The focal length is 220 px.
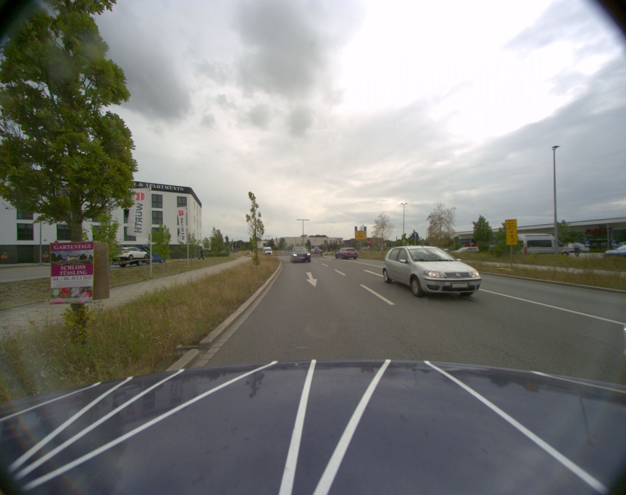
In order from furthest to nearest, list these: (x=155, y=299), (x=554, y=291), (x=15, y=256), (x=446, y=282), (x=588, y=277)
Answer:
1. (x=15, y=256)
2. (x=588, y=277)
3. (x=554, y=291)
4. (x=155, y=299)
5. (x=446, y=282)

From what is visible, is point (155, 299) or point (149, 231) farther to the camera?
point (149, 231)

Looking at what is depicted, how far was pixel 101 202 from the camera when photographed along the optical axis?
3.04 m

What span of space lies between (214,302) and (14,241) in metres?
50.4

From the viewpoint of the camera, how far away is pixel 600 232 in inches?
1795

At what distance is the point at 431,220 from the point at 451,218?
6.87 feet

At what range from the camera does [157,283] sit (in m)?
10.4

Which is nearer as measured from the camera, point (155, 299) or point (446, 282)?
point (446, 282)

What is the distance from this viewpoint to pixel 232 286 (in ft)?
29.5

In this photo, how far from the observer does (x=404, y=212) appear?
44.3m

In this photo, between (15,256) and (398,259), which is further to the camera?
(15,256)

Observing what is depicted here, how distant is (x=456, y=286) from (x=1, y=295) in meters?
20.1

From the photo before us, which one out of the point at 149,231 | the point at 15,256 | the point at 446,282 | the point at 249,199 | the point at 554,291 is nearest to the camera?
the point at 446,282

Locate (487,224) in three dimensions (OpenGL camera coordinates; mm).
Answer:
(21127, 3099, -26748)

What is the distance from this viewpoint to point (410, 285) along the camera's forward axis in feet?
21.9

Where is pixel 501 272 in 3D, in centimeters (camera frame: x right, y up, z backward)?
(1018, -122, -1193)

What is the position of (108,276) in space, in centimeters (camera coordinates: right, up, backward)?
(-1645, -209, -1760)

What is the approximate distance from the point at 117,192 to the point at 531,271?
16.4 metres

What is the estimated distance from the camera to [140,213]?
1714cm

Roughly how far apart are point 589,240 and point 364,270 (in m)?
64.9

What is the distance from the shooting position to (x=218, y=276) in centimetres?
1133

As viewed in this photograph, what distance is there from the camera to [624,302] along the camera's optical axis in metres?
6.09

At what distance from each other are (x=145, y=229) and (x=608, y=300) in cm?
2431
